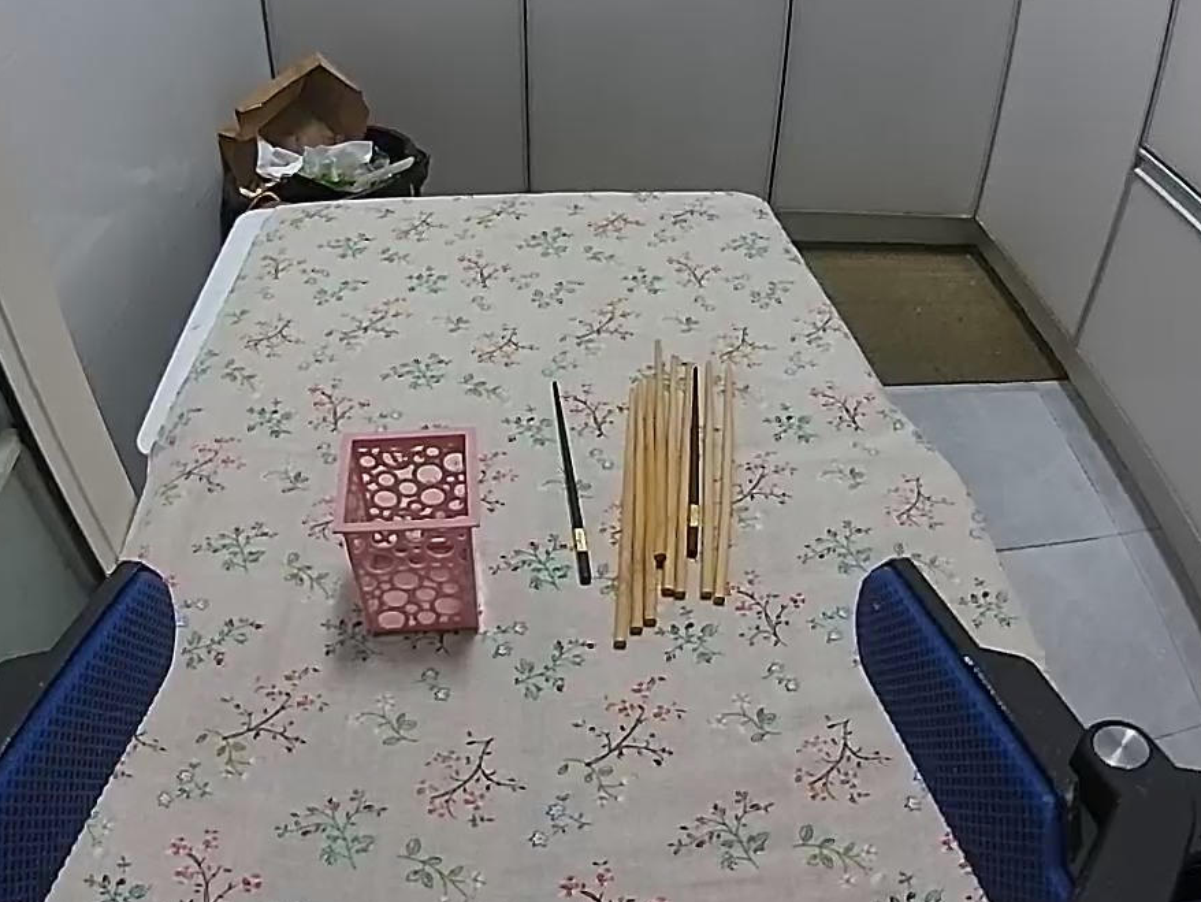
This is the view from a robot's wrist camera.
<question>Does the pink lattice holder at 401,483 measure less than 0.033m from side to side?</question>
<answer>No</answer>
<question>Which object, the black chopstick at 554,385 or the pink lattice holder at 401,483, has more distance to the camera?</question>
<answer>black chopstick</answer>
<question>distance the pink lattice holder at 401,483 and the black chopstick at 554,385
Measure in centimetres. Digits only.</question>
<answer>20.8</answer>
